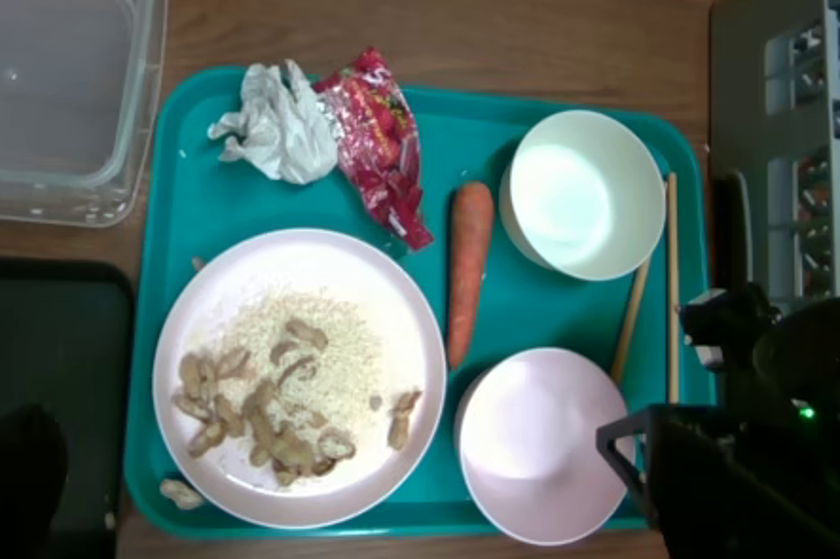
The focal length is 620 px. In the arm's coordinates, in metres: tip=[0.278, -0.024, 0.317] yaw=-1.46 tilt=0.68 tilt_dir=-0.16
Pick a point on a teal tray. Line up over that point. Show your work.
Teal tray: pixel (217, 205)
Where the gripper would land: (255, 364)
Offset right in the image ~ -0.030 m
Offset up in the image ~ 0.105 m
Image right, in the arm's axes = (cos(yaw), sin(yaw)) = (cos(-1.46), sin(-1.46)) = (0.111, -0.994)
Image up, in the arm's axes = (-sin(yaw), cos(yaw)) = (0.994, 0.111)
Move = offset right * image right + offset up * image up = -0.030 * (0.111, -0.994) + 0.105 * (0.994, 0.111) = (0.101, 0.041) m
Goal = tip + move = (0.278, -0.024) + (0.101, 0.041) = (0.379, 0.017) m
Length of the move = sqrt(0.101**2 + 0.041**2) = 0.109 m
Lined up before moving (within 0.02 m)? 0.109 >= 0.02, so no
